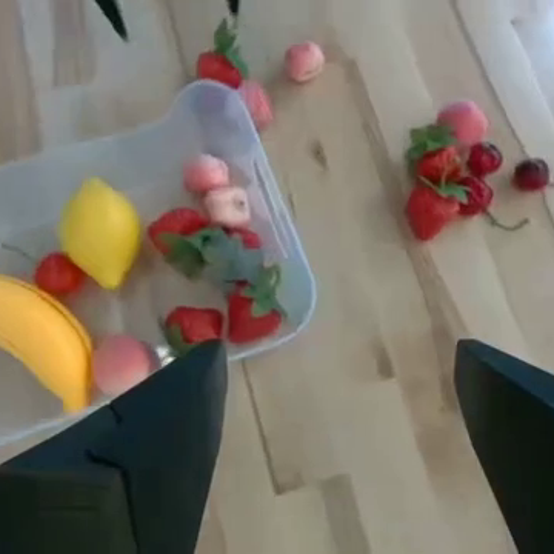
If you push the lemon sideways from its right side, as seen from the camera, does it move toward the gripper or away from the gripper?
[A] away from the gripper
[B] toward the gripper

[A] away from the gripper

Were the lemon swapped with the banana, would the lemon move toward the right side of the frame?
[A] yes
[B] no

[B] no

